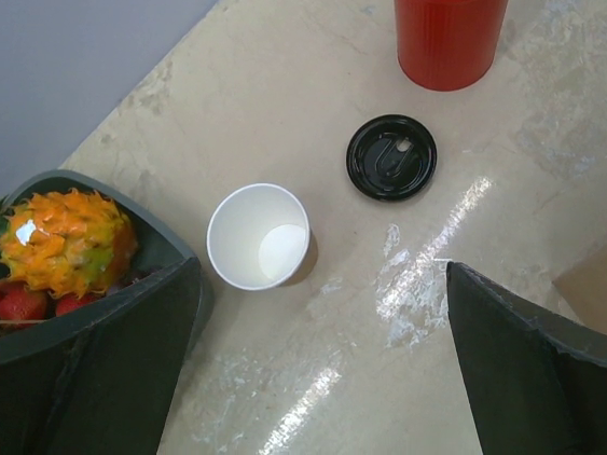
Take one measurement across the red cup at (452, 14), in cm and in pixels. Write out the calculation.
True span: about 9.5 cm
Edges: (396, 14), (504, 14)
Apparent span = 504 - 396 = 108 px
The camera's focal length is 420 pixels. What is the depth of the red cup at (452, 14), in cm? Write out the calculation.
Depth = focal length * true span / apparent span = 420 * 9.5 / 108 = 36.9 cm
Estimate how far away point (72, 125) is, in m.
0.493
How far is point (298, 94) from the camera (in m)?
0.481
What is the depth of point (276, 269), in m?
0.420
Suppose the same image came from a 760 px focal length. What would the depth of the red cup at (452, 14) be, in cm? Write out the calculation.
Depth = focal length * true span / apparent span = 760 * 9.5 / 108 = 66.9 cm
